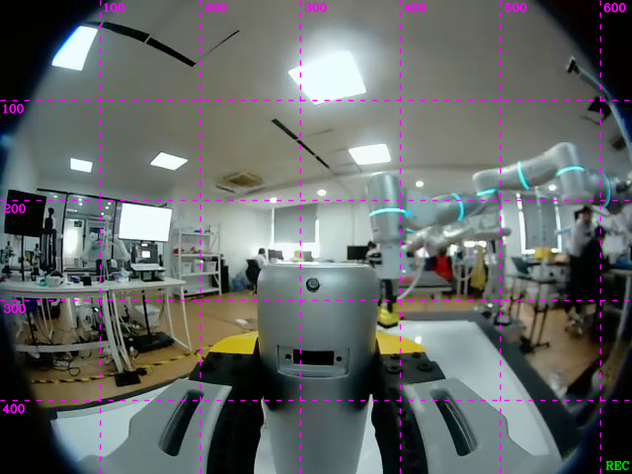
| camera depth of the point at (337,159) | 3.44 m. |
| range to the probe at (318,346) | 0.07 m. |
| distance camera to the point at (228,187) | 4.49 m. |
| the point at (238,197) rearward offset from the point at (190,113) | 3.32 m. |
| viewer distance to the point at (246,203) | 5.42 m. |
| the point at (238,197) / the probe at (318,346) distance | 5.60 m. |
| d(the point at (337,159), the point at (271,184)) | 1.87 m. |
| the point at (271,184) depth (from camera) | 4.62 m. |
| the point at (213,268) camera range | 4.54 m. |
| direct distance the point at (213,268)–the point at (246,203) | 1.97 m. |
